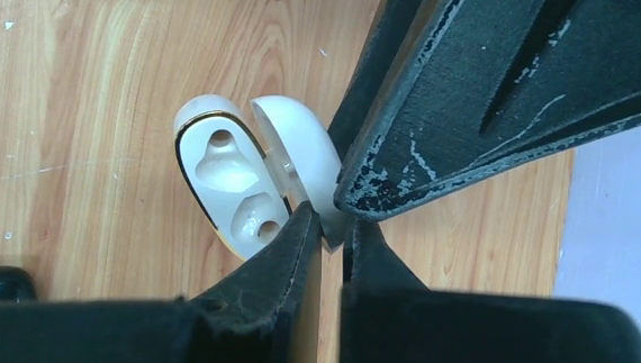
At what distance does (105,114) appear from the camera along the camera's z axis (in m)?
0.264

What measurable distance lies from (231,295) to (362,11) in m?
0.288

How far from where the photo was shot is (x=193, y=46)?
281 mm

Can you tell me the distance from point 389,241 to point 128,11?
233mm

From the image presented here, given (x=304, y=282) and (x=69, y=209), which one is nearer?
(x=304, y=282)

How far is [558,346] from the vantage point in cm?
3.2

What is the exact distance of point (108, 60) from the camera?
0.856 ft

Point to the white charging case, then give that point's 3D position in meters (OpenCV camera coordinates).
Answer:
(229, 179), at (-0.026, -0.001, 0.139)

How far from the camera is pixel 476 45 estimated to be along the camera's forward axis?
3.74 inches

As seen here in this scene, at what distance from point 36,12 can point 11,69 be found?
0.031 meters

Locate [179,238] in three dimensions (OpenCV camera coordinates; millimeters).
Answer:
(-83, 34, 291)

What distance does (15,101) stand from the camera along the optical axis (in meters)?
0.244

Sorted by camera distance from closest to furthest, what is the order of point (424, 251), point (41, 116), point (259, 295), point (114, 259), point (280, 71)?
point (259, 295) < point (41, 116) < point (114, 259) < point (280, 71) < point (424, 251)

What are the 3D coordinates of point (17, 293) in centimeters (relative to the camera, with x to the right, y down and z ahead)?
(-14.4, 5.3, 24.0)

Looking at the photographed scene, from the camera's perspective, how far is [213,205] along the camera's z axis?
14.2 cm

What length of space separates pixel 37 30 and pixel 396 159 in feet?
0.727

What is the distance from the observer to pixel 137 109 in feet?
0.889

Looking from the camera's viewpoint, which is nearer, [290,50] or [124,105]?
[124,105]
